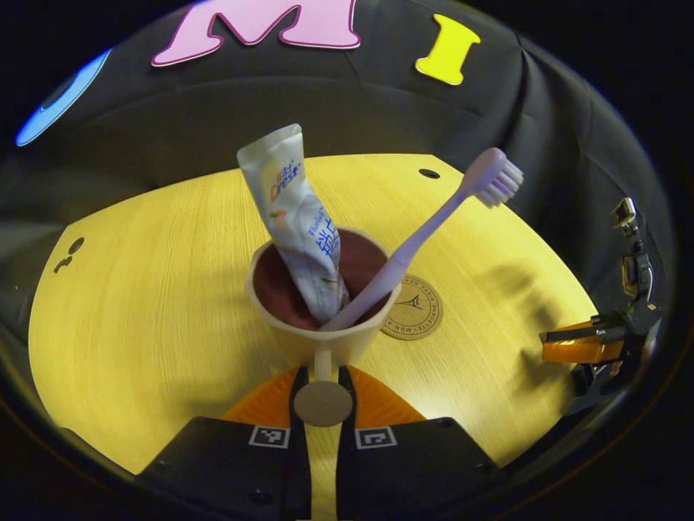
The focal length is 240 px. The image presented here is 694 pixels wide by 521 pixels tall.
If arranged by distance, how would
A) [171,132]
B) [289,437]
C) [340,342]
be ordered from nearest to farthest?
1. [289,437]
2. [340,342]
3. [171,132]

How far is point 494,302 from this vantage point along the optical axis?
26.9 centimetres

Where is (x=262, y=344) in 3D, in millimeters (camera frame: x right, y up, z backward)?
(-79, -92, -198)

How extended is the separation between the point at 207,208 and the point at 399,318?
0.344m

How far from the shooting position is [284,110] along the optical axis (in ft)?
1.086

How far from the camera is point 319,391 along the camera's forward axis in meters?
0.085

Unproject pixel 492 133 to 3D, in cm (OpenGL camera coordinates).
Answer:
(46.9, 45.1, -51.2)

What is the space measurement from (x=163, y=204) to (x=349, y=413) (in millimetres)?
467

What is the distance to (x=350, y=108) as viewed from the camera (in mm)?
369

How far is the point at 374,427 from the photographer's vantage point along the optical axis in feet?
0.226

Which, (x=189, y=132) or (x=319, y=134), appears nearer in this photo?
(x=189, y=132)

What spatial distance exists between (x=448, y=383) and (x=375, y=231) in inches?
9.48

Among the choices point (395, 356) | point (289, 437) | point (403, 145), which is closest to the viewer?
point (289, 437)

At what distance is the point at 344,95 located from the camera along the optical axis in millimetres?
338

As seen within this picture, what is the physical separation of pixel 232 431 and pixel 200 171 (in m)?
0.502

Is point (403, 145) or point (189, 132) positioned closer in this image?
point (189, 132)

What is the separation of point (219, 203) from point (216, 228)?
0.236 feet

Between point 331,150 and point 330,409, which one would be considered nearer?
point 330,409

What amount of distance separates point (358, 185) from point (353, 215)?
10.2 cm

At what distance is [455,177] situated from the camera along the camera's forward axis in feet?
1.679

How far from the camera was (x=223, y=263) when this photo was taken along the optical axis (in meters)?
0.256

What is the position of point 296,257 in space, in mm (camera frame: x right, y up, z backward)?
(-28, 2, -123)

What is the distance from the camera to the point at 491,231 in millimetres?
376
